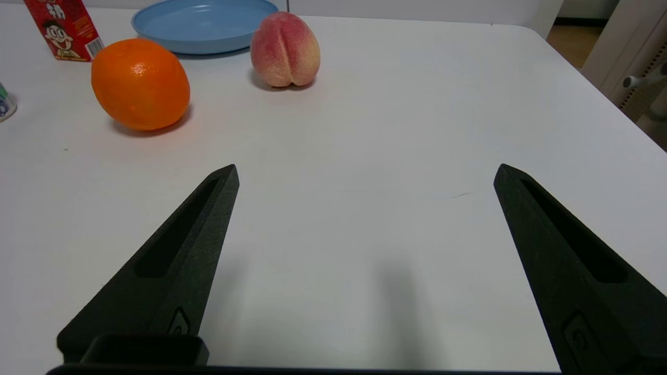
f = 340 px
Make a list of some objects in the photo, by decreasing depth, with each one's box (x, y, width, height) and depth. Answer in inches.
1. blue plate: [132, 0, 145, 54]; 19.5 in
2. red drink carton: [24, 0, 80, 61]; 15.2 in
3. pink peach: [251, 11, 69, 76]; 13.3 in
4. green and white can: [0, 83, 17, 39]; 12.8 in
5. orange fruit: [91, 39, 99, 91]; 10.7 in

